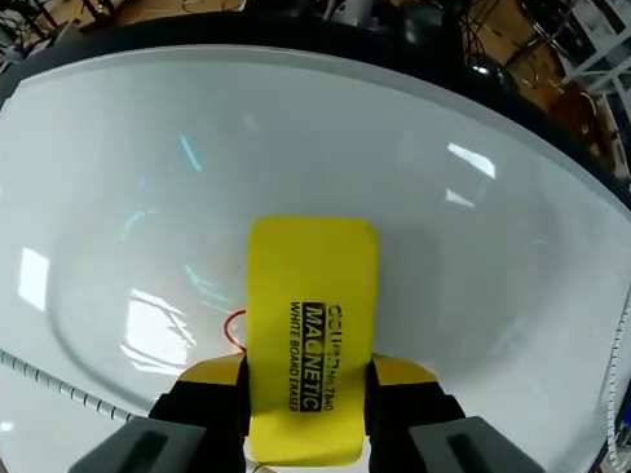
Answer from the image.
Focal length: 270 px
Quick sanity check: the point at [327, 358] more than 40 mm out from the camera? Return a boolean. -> True
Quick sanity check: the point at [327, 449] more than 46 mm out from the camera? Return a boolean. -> True
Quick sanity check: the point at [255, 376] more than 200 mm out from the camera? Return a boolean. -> False
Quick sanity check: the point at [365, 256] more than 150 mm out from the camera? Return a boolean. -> False
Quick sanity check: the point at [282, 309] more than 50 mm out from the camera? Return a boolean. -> True
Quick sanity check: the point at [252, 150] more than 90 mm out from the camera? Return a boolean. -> True
